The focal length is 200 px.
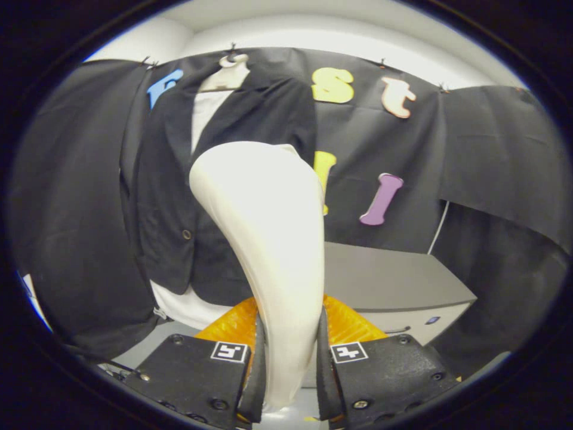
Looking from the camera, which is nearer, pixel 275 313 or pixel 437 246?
pixel 275 313

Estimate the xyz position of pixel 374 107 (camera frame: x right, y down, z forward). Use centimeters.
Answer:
(33.2, -48.2, 59.3)

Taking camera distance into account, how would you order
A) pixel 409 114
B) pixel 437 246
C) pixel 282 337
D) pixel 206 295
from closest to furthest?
pixel 282 337 < pixel 206 295 < pixel 409 114 < pixel 437 246

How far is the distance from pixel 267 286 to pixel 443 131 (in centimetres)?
100.3

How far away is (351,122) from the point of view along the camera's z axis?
2.049 ft

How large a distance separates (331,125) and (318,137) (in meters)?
0.072

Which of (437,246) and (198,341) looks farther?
(437,246)

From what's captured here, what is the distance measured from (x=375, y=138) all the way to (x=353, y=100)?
0.195m

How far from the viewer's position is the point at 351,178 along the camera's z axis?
2.276ft

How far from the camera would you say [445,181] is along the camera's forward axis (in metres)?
0.650

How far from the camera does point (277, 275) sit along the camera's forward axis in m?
0.097

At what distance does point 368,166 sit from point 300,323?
715 millimetres

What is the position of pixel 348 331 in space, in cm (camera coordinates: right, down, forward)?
(3.2, 6.9, 8.0)

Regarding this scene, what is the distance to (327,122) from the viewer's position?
0.630 metres

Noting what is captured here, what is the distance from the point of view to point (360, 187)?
0.705m

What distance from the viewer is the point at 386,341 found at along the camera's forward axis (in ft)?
0.193

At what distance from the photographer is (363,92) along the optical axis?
1.895 ft
